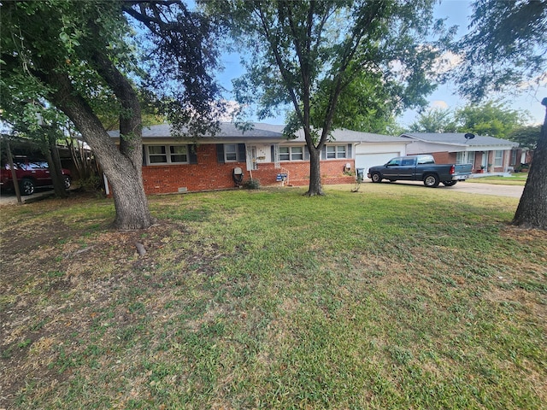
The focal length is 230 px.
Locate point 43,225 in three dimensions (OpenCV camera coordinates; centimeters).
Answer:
(-564, 49, 570)

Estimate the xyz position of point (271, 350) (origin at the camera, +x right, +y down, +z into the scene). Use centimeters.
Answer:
(-2, 130, 208)

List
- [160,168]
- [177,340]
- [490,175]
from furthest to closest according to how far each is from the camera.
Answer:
1. [490,175]
2. [160,168]
3. [177,340]

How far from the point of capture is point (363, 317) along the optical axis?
244 cm

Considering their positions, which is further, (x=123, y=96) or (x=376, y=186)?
(x=376, y=186)

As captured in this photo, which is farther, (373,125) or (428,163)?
(373,125)

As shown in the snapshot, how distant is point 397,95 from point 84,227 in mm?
10956

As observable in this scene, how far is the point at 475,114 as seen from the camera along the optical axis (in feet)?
97.8

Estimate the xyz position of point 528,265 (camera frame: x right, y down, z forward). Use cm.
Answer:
(362, 85, 330)

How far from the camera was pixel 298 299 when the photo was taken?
9.05ft

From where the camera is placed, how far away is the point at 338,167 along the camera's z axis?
1520 cm

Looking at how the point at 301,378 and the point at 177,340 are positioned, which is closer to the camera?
the point at 301,378

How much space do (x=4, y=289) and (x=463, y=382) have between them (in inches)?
200

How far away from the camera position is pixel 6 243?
4.54 m

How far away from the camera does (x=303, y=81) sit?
8797mm

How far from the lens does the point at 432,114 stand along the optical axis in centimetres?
3300

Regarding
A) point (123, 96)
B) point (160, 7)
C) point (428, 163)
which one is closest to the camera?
point (123, 96)

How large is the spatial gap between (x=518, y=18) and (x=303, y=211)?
6.10 meters

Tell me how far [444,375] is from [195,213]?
5961 millimetres

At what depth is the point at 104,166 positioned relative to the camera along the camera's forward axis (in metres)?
4.64

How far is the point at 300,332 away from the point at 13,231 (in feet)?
22.8

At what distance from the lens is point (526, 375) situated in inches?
70.0

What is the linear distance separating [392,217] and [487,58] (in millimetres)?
4539
